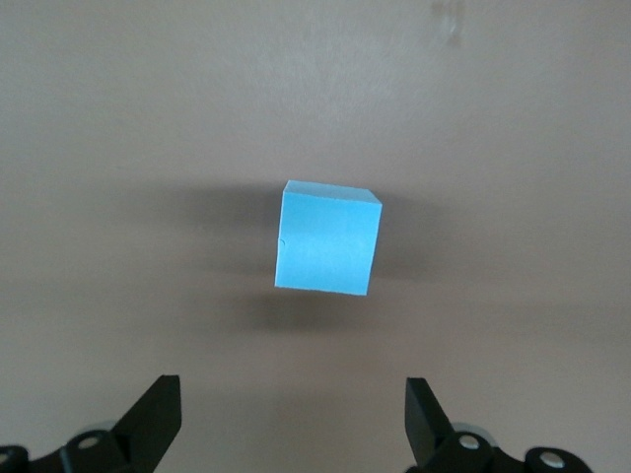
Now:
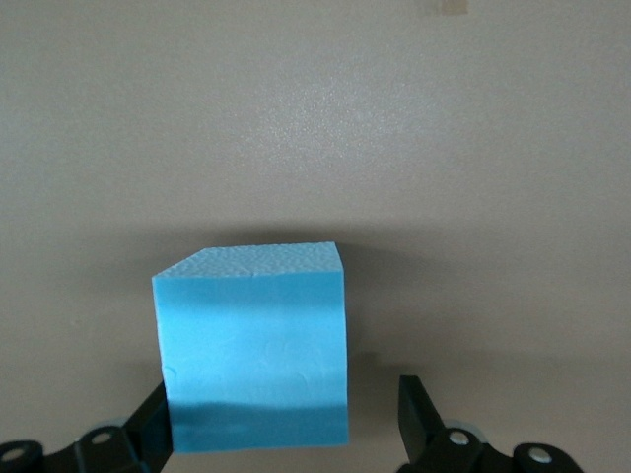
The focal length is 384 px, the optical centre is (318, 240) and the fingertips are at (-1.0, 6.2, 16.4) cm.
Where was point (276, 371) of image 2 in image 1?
[336, 250]
